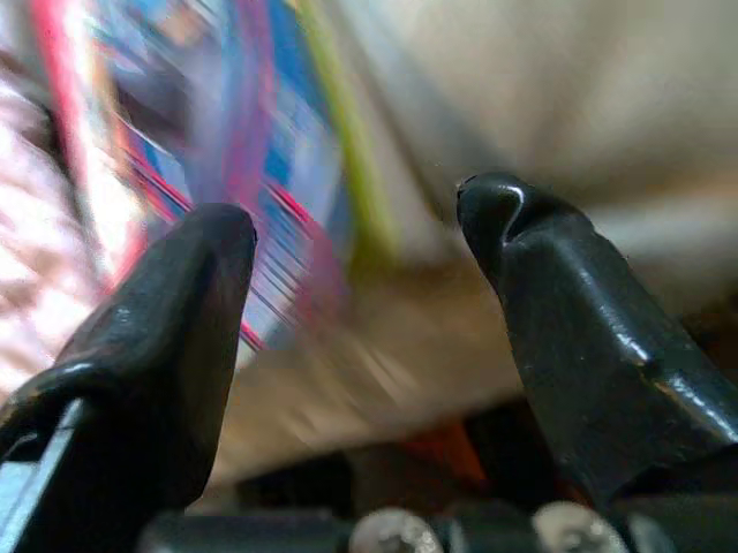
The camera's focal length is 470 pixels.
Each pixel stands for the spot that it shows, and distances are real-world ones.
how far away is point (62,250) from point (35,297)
0.9 inches

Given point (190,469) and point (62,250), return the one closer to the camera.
point (190,469)

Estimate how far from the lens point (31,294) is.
8.0 inches

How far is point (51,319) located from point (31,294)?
0.6 inches

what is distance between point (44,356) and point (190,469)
7.4 inches

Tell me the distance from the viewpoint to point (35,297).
7.9 inches

